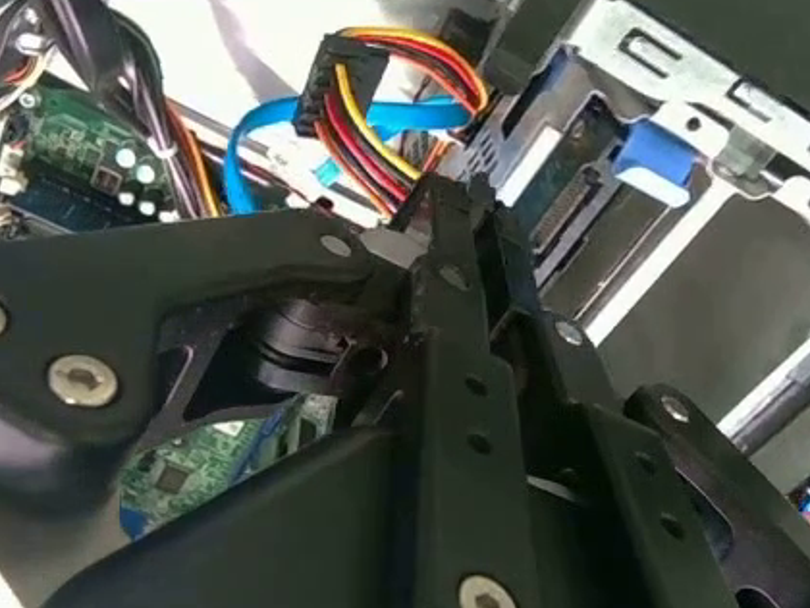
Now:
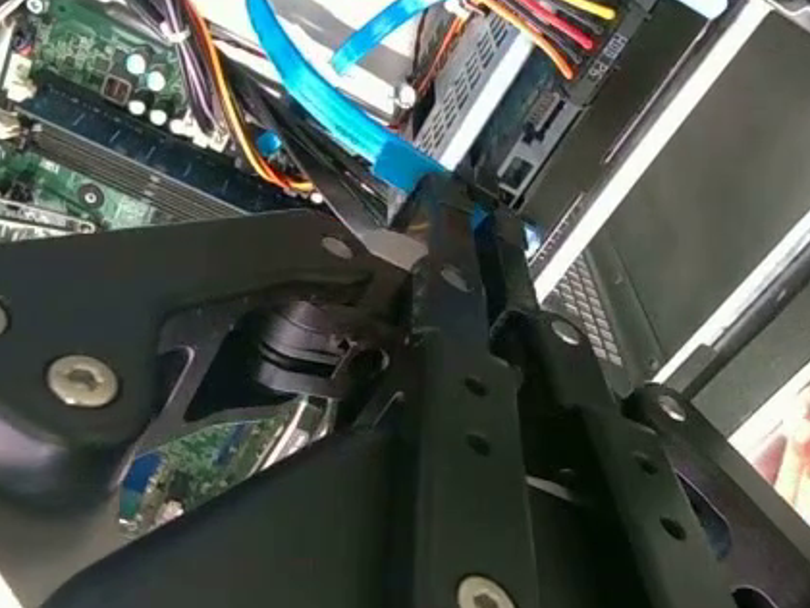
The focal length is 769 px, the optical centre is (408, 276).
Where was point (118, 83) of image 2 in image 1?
[108, 175]
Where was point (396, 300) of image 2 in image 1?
on the gripper
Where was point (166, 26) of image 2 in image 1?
[153, 141]
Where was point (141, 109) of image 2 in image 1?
[131, 199]
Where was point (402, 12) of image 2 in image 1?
[385, 131]
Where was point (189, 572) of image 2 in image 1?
on the gripper
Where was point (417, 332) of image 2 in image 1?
on the gripper
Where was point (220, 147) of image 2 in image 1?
hidden
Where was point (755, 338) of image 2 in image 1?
hidden
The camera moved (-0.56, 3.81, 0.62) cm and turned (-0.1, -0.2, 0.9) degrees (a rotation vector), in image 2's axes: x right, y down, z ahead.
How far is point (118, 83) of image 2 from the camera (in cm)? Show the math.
Match in image 1: (108, 175)
Lens distortion: small
Corrected for the turn = (108, 175) rotated by (0.1, 0.2, -0.9) degrees = (109, 178)
Disparity in y = 178 - 83 = 95 px
Pixels from centre = 178 - 276 = -98 px
Depth = (focal length · move down - pixels from centre · move ahead) / disparity = (769 · 3.81 - (-98) · 0.62) / 95 = (2929.89 - (-60.76)) / 95 = 2990.65 / 95 = 31.5 cm
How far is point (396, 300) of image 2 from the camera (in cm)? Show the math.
Match in image 1: it moves with the camera, so can't triangulate
Estimated depth ≈ 11.4 cm
